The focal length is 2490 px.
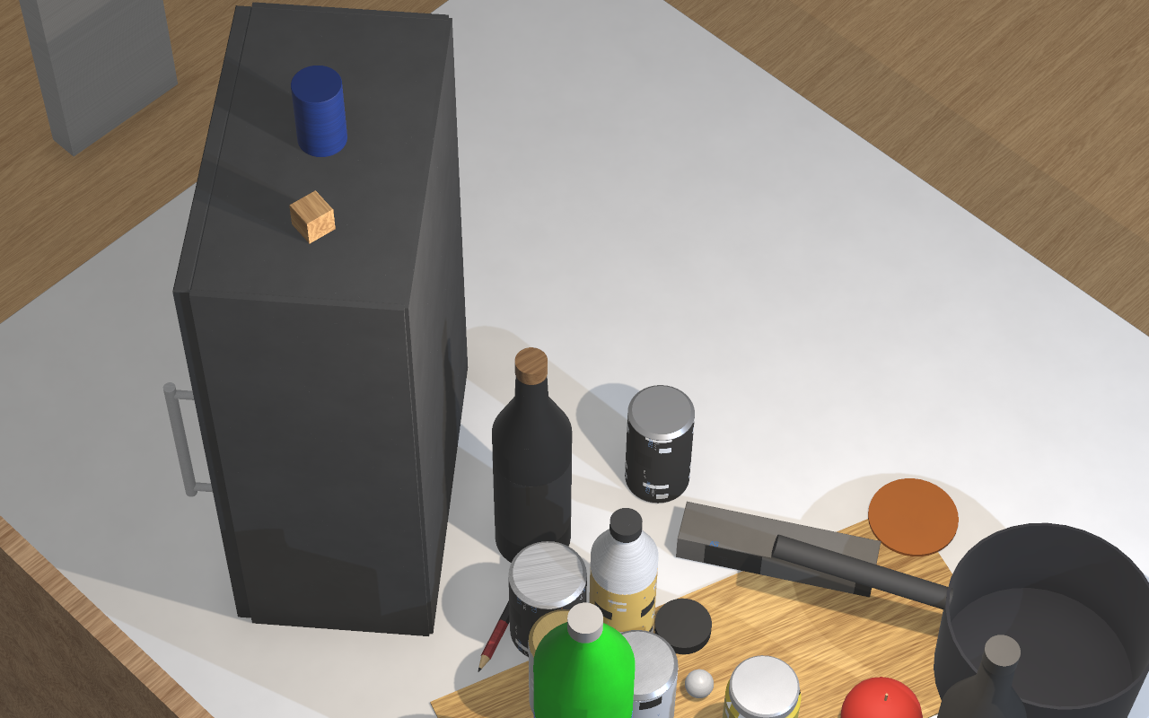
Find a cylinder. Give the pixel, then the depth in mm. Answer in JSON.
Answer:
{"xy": [319, 110], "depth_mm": 2056}

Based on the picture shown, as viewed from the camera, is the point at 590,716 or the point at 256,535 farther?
the point at 256,535

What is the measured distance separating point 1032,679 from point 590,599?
0.435m

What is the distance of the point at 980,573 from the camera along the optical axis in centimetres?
241.8

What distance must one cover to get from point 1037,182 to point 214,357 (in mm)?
1836

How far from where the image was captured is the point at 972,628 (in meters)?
2.439

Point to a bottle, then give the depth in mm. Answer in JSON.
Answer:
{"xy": [583, 669], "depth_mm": 2110}

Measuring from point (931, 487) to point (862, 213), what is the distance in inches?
14.49

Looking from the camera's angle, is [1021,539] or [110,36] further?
[110,36]

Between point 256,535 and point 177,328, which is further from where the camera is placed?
point 177,328

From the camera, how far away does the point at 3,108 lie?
3687mm

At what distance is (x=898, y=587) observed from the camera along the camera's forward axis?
2.332 meters

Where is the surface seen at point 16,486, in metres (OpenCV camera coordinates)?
(-0.567, 0.130, 2.535)

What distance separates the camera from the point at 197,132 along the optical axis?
3663 millimetres

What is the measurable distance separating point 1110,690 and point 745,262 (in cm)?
62.2

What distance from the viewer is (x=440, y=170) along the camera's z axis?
2.189m

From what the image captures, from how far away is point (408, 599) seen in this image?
2383 mm

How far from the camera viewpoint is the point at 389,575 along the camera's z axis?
2349mm

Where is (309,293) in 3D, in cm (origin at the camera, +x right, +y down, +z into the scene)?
(-21.5, -5.3, 201.9)
